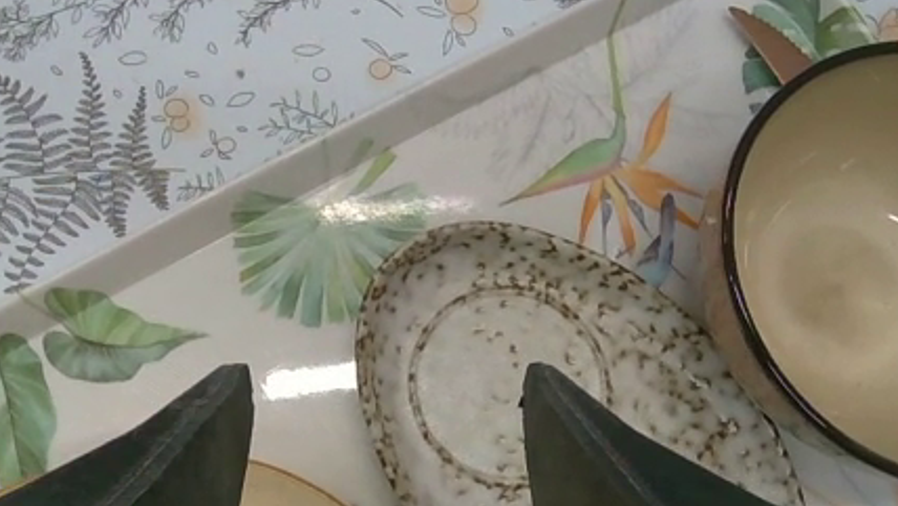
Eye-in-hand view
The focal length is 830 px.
Operator: Which side of the beige bowl at pixel (884, 240) would you tap to send it away from the middle of the picture, right or left?
Robot: left
Operator: To get the tray at pixel (254, 276) more centred, should the arm rotate the camera a bit left?
Robot: yes
